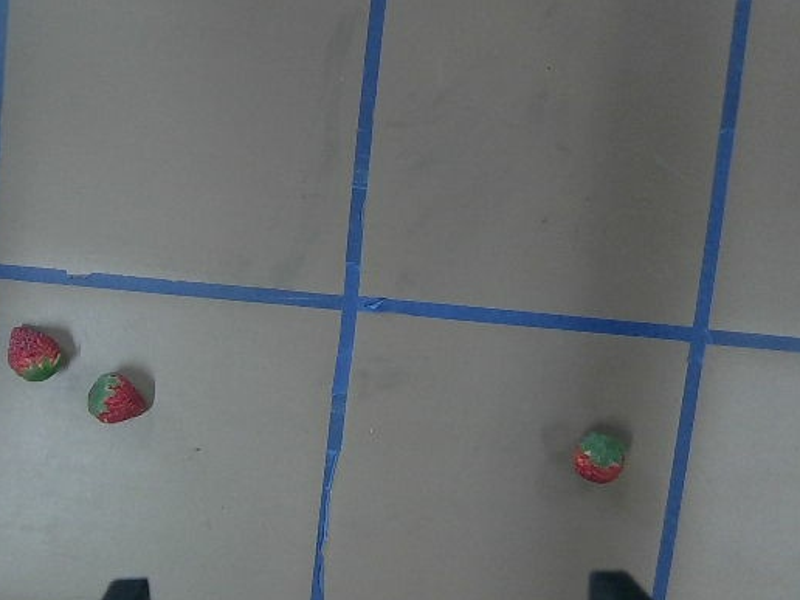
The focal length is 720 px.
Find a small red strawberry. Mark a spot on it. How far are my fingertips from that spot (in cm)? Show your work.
Where the fingertips would meet: pixel (365, 593), depth ≈ 16.0 cm
Small red strawberry: pixel (599, 456), depth ≈ 47.4 cm
Forward = object depth − fingertip depth = 47.4 − 16.0 = 31.4 cm
Right of the fingertips ≈ 17.8 cm
Down from the fingertips ≈ 2.3 cm
Distance = √(forward² + right² + down²) = √(31.4² + 17.8² + 2.3²) = 36.2 cm
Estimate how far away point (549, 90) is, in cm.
47.1
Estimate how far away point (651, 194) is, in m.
0.48
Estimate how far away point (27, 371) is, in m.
0.46
